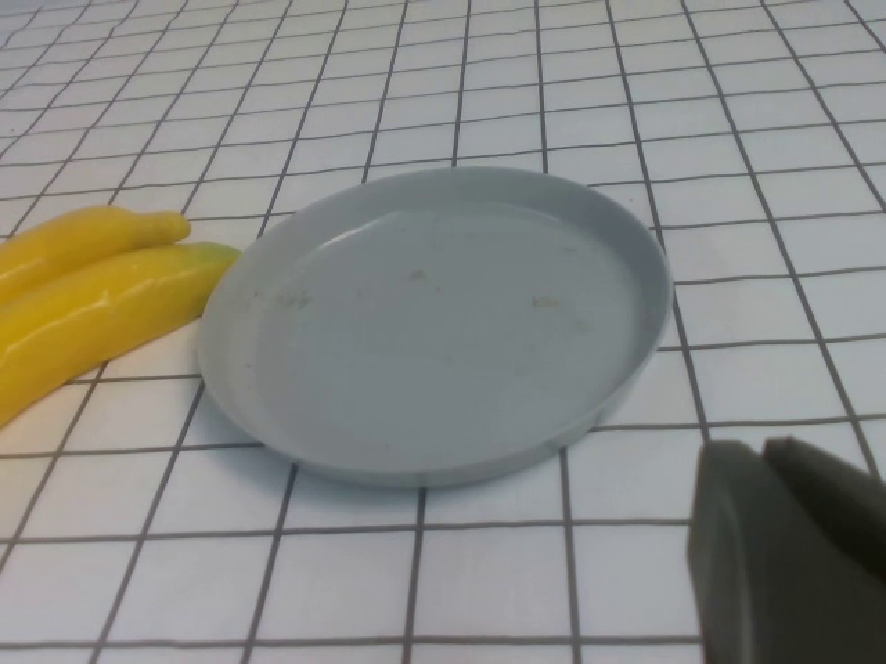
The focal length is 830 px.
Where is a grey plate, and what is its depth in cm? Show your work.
Position in the image: (432, 328)
Opposite edges: (199, 361), (672, 294)
Size in pixels = √((672 - 199)² + (361 - 294)²) = 478 px
True size ≈ 18.3 cm
Distance = focal length · true size / size in pixels = 830 · 18.3 / 478 = 31.8 cm
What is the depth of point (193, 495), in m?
0.294
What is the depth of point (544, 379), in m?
0.311
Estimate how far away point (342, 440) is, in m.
0.300
